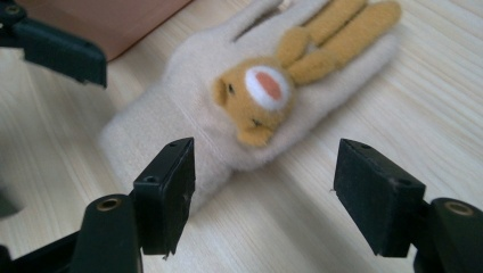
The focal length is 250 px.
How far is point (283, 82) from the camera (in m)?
0.118
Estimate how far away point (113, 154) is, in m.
0.154
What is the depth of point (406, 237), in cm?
6.9
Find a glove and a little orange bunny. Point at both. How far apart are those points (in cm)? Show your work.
Glove: pixel (178, 110), depth ≈ 15.1 cm
Little orange bunny: pixel (319, 46), depth ≈ 15.2 cm
Gap in the image plane ≈ 9.6 cm
Depth gap = 15.2 - 15.1 = 0.1 cm
Distance = √(gap in the image plane² + depth gap²) = √(9.6² + 0.1²) = 9.6 cm
